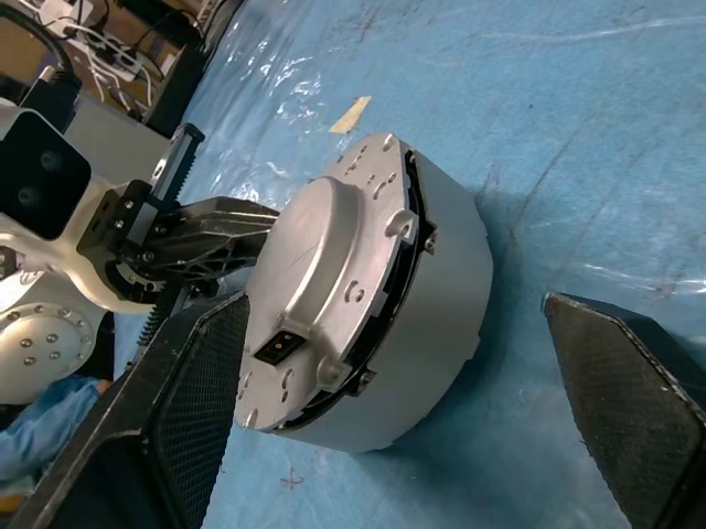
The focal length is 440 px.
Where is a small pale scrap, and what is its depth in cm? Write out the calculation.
Location: (342, 127)
Edge pixels: (337, 133), (369, 96)
Span in pixels = √((369 − 337)² + (133 − 96)²) = 49 px
Actual span ≈ 2.8 cm
Distance from the camera = focal length × actual span / span in pixels = 440 × 2.8 / 49 = 25.1 cm
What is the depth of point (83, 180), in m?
0.18
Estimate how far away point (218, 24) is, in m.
0.86
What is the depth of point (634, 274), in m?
0.10
